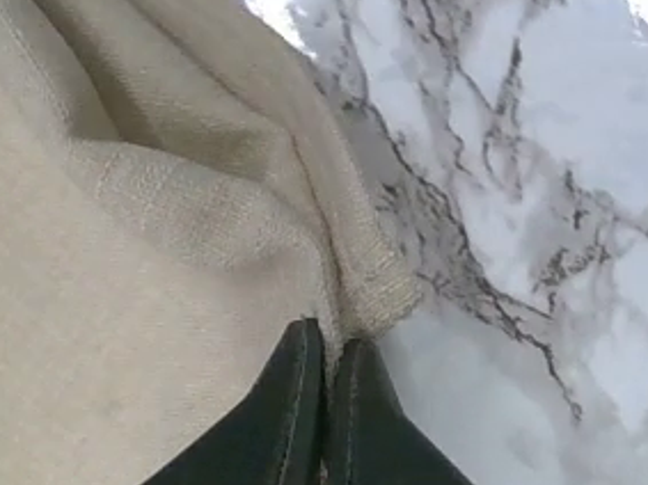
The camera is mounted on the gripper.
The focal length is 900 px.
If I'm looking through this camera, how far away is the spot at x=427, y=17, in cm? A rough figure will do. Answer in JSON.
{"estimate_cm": 20}

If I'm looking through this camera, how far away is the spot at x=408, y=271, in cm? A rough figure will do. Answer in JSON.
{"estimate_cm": 20}

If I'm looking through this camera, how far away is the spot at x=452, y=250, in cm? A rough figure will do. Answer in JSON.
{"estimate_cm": 20}

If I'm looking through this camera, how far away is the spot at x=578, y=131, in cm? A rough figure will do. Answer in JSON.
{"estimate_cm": 19}

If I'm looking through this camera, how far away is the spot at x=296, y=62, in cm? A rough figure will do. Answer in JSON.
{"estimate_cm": 19}

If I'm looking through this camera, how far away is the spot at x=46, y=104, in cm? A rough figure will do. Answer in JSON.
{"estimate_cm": 19}

